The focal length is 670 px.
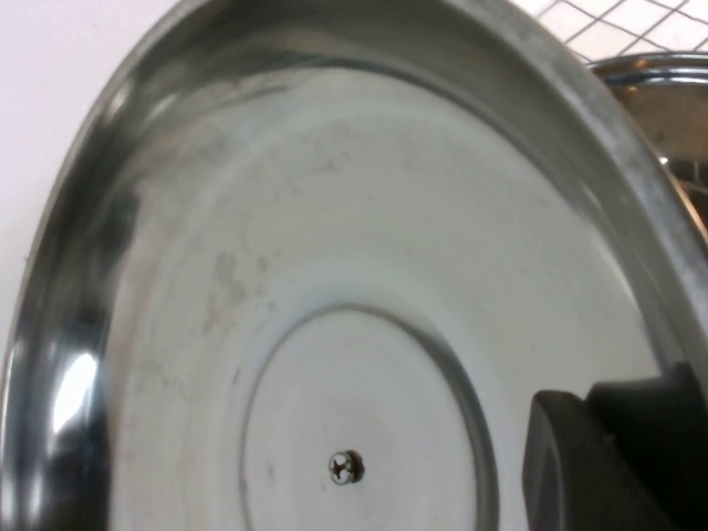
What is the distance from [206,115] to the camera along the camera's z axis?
0.188 metres

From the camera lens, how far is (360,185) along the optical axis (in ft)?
0.577

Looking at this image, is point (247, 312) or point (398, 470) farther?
point (247, 312)

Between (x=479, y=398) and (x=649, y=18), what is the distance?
0.560 m

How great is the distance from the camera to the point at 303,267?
19.2 cm

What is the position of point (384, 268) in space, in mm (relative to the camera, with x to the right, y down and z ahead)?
(9, -2, 176)

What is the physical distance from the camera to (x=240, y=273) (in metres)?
0.203

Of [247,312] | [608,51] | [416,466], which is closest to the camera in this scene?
[416,466]

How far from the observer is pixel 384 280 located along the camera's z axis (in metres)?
0.177

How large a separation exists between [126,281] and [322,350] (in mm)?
71

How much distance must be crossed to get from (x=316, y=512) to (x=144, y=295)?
0.285ft

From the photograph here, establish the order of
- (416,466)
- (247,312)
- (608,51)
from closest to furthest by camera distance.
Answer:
(416,466) → (247,312) → (608,51)

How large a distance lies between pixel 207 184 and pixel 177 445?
0.082 metres

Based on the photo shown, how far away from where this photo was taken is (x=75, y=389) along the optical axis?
0.213 m

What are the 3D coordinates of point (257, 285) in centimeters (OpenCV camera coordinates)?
(-2.8, 0.3, 20.1)

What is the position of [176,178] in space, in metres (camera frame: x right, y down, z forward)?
(-0.052, -0.029, 0.201)

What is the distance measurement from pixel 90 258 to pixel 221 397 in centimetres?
6.0

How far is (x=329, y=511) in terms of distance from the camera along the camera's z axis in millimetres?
182

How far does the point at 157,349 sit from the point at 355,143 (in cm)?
9.6

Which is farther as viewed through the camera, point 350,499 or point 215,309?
point 215,309

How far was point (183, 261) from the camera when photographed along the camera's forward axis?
21.0 centimetres

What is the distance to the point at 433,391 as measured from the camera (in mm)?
169
